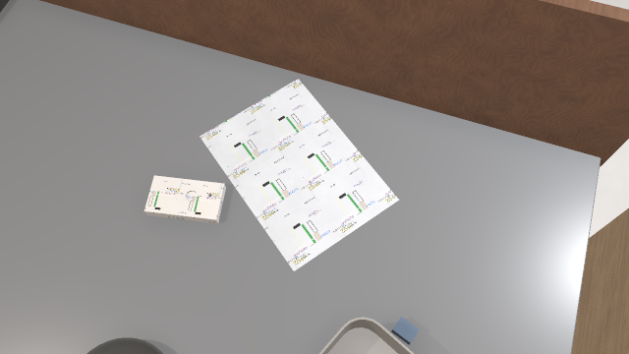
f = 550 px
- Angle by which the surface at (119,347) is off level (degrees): 36
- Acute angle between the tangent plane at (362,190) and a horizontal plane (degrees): 0
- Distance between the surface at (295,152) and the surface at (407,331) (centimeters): 34.9
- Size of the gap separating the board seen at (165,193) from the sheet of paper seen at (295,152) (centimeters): 1.3
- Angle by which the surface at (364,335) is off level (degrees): 0
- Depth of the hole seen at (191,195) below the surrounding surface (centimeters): 0.3
